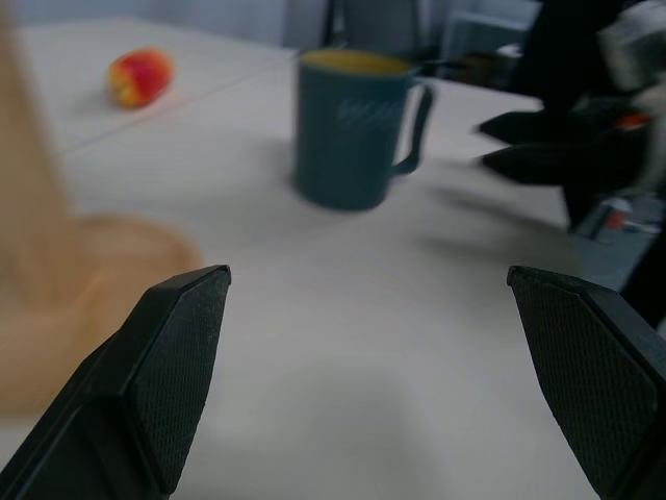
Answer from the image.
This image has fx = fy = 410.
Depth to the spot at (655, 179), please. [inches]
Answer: 10.1 in
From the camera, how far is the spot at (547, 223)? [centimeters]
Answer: 32.1 cm
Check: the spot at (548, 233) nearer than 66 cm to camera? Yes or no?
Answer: yes
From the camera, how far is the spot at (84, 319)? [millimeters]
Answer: 185 mm
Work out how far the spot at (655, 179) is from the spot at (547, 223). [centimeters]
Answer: 7.7 cm
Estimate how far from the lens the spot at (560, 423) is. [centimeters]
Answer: 7.8 cm
